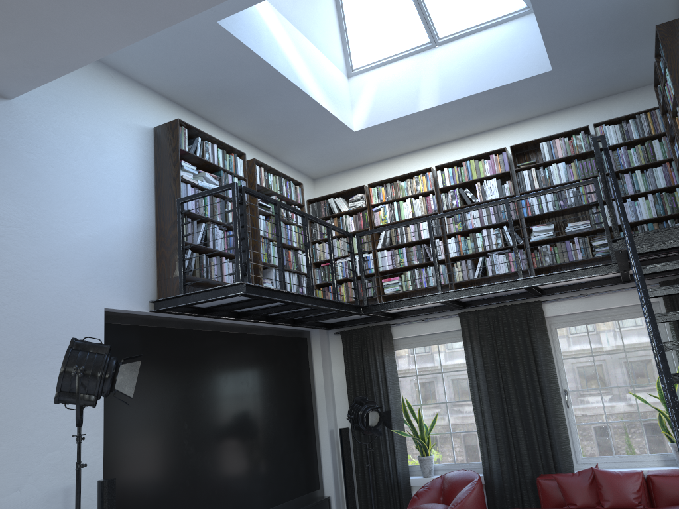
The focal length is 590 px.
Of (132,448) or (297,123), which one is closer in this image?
(132,448)

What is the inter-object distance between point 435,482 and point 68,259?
4.43m

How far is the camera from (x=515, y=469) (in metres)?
6.18

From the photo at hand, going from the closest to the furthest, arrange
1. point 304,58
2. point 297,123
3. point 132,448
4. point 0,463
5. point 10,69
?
point 0,463, point 10,69, point 132,448, point 304,58, point 297,123

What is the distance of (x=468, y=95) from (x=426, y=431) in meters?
3.84

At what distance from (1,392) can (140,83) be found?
9.65ft

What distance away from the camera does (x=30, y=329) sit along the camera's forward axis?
12.8 feet

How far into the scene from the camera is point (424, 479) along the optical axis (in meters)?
6.67

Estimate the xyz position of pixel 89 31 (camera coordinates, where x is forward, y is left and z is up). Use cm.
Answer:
(349, 149, 119)

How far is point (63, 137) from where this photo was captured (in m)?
4.47

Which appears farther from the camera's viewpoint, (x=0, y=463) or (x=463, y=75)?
(x=463, y=75)

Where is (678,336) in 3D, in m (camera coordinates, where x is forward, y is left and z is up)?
(5.76, -3.32, -1.03)

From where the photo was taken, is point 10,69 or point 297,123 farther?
point 297,123

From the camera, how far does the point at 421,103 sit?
651cm

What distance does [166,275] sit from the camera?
16.4ft

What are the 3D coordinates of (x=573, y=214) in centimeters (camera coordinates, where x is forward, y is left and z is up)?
(654, -260, 18)

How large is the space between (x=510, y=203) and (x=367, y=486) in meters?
3.68

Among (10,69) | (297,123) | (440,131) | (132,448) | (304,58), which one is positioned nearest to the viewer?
(10,69)

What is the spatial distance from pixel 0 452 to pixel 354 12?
5.18 metres

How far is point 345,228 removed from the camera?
754 centimetres

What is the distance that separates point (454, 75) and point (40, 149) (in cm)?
418

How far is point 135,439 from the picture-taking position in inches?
182

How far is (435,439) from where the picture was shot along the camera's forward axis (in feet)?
22.6
